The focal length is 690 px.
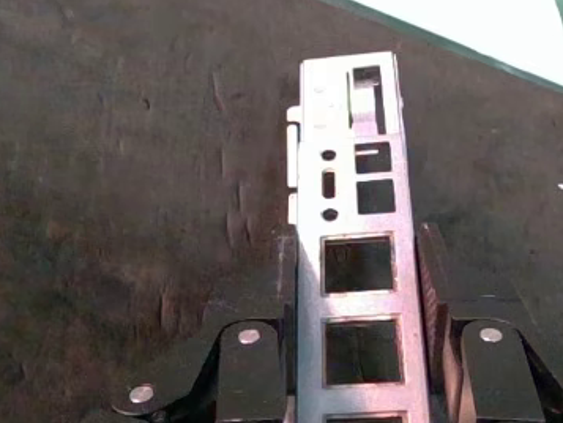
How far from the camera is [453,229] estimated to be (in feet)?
0.79

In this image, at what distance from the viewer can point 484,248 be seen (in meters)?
0.24

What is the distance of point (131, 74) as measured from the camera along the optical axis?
199 mm

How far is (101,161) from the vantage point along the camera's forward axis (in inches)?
7.22

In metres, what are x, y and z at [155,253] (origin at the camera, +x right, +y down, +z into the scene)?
(-0.032, 0.011, 0.180)

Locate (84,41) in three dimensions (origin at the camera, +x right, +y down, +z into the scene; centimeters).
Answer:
(-5.5, -4.7, 19.6)

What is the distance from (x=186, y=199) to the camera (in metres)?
0.19

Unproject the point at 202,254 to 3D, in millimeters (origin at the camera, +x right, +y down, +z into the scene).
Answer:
(-21, 12, 187)

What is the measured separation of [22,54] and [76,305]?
69mm

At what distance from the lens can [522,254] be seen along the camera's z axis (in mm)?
252

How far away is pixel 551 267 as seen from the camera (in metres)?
0.26

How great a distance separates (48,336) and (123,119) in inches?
2.54

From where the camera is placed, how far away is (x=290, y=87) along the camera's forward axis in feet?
0.75

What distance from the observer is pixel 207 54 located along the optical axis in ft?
0.71
